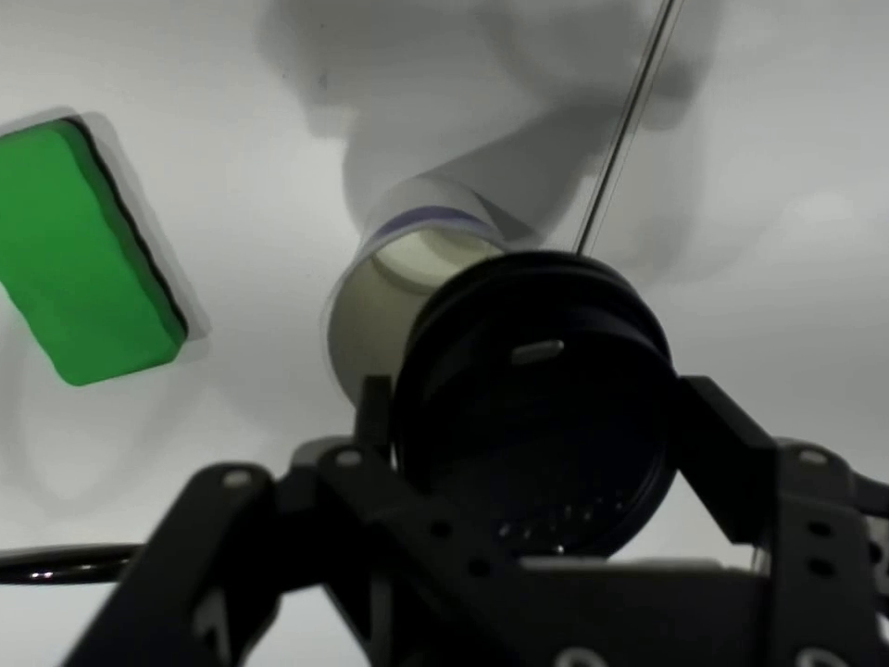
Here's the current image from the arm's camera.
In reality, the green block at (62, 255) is 56 mm wide.
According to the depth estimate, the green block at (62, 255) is 267 mm from the camera.
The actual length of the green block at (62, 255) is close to 103 mm.
